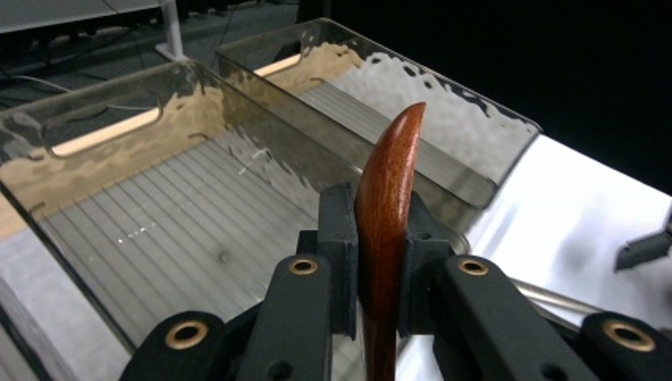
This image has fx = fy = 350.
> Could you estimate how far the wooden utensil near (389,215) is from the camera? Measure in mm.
82 millimetres.
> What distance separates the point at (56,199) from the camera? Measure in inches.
9.8 inches.
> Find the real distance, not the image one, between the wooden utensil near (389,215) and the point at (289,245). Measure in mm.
190 millimetres.
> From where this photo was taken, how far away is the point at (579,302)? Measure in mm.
270 millimetres.
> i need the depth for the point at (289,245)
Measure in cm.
26.2 centimetres.
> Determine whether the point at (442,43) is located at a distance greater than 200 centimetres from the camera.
No.
